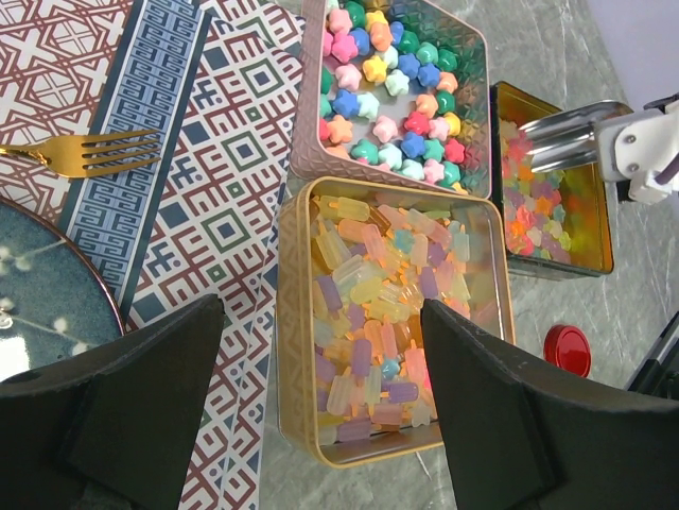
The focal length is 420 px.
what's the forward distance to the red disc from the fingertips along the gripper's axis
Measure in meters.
0.129 m

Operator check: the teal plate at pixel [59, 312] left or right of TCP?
left

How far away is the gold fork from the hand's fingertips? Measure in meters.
0.199 m

